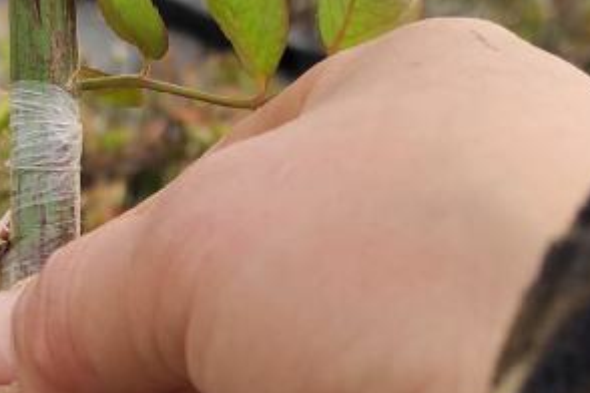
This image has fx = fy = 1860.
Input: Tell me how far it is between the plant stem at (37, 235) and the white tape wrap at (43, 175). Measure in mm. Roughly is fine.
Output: 10 mm.
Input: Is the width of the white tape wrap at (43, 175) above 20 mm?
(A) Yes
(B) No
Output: B
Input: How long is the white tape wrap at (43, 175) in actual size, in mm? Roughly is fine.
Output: 24 mm.
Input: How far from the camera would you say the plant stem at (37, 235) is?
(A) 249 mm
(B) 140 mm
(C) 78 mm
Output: A
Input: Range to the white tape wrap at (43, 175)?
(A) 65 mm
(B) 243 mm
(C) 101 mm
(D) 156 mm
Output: B
